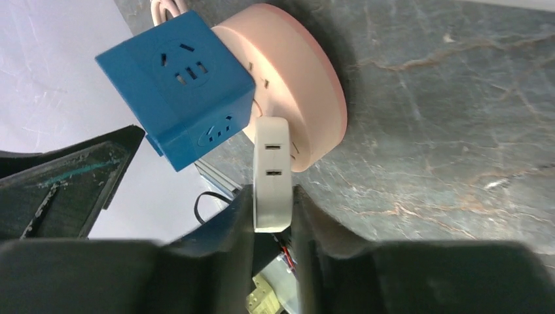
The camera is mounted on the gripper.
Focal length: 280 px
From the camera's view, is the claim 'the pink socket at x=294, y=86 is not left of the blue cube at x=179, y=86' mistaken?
no

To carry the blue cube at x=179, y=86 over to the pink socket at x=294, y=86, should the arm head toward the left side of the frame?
no

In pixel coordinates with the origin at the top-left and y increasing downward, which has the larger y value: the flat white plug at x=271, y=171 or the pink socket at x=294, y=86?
the flat white plug

